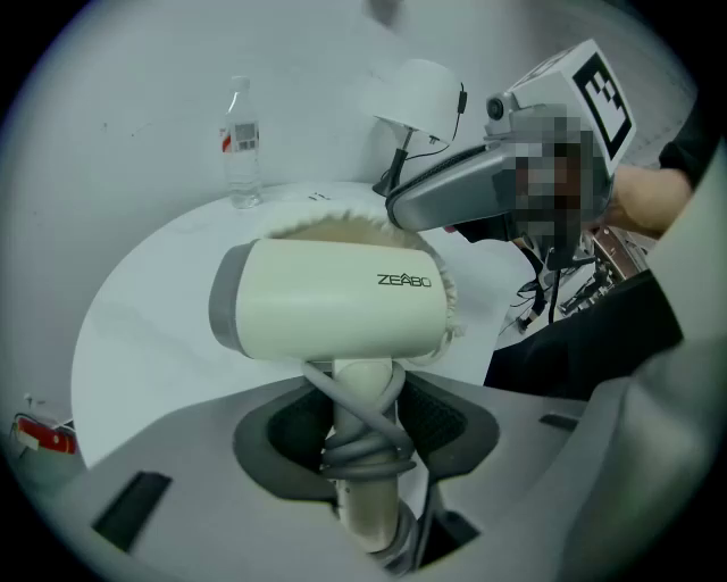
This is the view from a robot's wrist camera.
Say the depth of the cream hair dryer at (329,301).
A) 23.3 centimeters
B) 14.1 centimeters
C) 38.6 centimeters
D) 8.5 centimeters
D)
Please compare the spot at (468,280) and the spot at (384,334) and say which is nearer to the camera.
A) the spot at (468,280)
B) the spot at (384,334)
B)
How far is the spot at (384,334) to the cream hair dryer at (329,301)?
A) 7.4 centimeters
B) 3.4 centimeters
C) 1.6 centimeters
B)
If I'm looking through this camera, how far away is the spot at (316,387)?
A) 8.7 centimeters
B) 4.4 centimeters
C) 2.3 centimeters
A)
